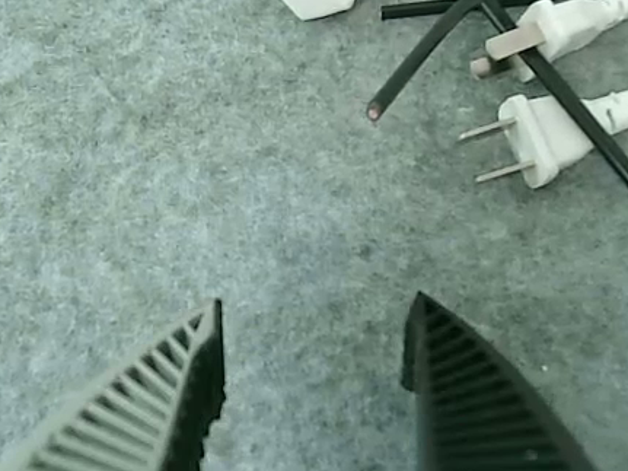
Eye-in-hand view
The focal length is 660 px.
(1) Give me the range from the camera to the surface at x=497, y=324. In metres, please. Return JSON.
Solution: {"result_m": 0.151}
(2) Find the depth of the surface at x=242, y=369. In metres, please. Return JSON.
Solution: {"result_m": 0.150}
(3) Depth reading at the surface at x=241, y=382? In metres, please. Return JSON.
Solution: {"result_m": 0.150}
(4) Distance of the surface at x=526, y=436 from the lens? In metres, please. Return JSON.
Solution: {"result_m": 0.078}
(5) From the camera's point of view, is the surface at x=585, y=279 or the surface at x=83, y=455 farther away? Return JSON.
Solution: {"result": "surface at x=585, y=279"}
(6) What's the camera depth reading for the surface at x=359, y=85? In metres, please. Return JSON.
Solution: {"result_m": 0.161}
